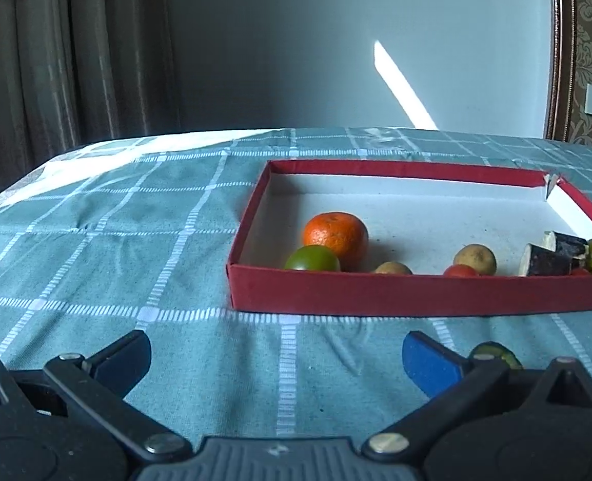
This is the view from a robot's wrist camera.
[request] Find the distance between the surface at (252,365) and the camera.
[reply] Close to 19.0 centimetres.
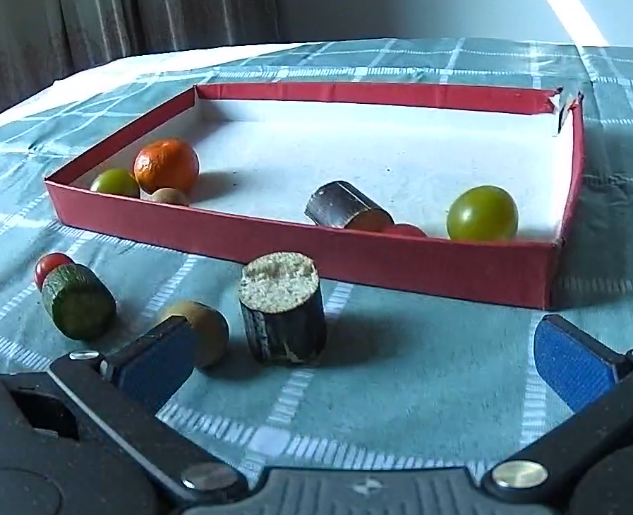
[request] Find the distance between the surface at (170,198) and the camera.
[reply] Close to 29.8 centimetres.
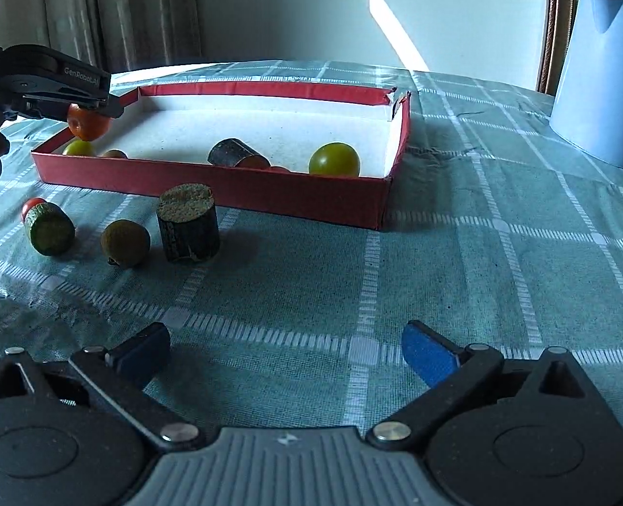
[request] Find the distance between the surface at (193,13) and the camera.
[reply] Close to 111.4 centimetres.
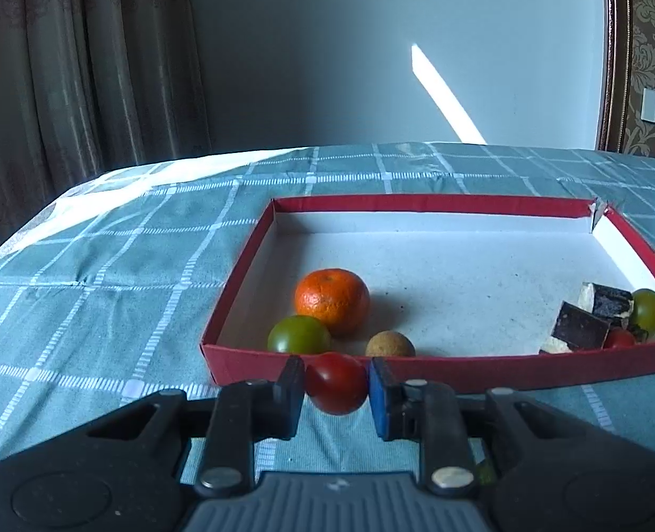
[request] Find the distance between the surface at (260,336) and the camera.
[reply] Close to 24.2 centimetres.
